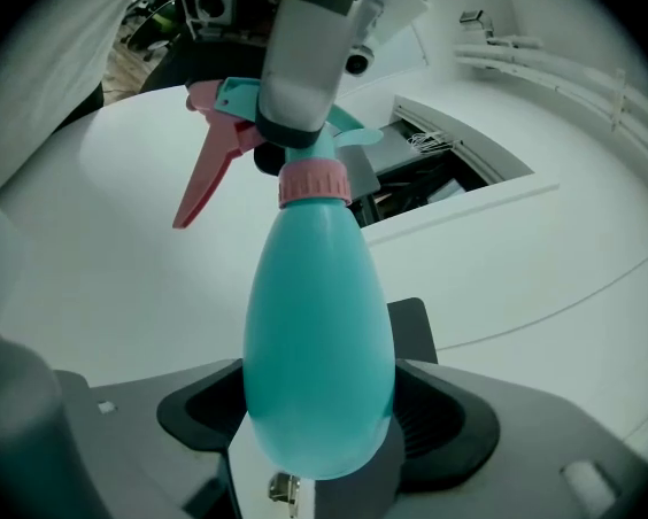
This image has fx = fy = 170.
Query: What's the distance from my viewpoint to the pink collar at [316, 186]?
Result: Looks like 8.2 centimeters.
Query: Which of the surface at [414, 297] or the surface at [396, 150] is the shorter distance from the camera?
Result: The surface at [414, 297], I think.
Query: What's the distance from my viewpoint to the surface at [401, 260]?
Result: Estimated at 63.1 centimeters.
Query: I want to know how far the surface at [413, 254] is from the camera.
Result: Estimated at 61.8 centimeters.
